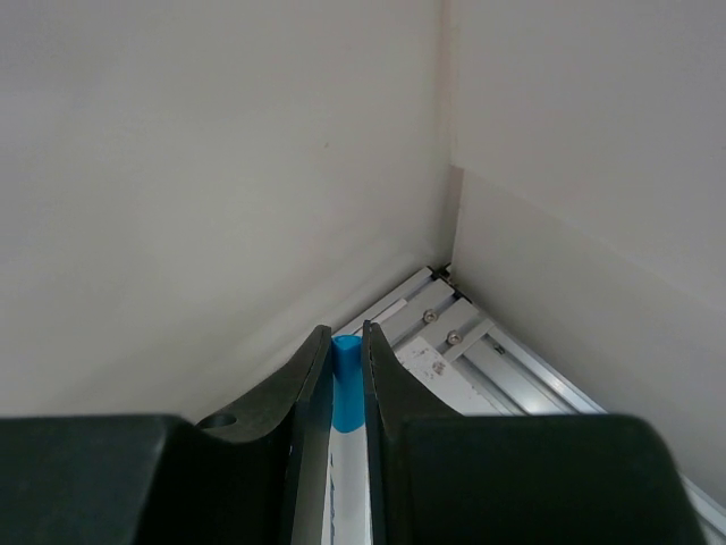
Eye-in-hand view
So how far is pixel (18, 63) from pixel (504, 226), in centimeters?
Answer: 28.1 centimeters
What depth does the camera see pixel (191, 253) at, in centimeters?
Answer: 22.6 centimeters
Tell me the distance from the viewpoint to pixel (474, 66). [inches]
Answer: 9.8 inches
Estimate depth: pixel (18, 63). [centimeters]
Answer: 13.4 centimeters
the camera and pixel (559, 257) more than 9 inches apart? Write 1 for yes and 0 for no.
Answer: 1
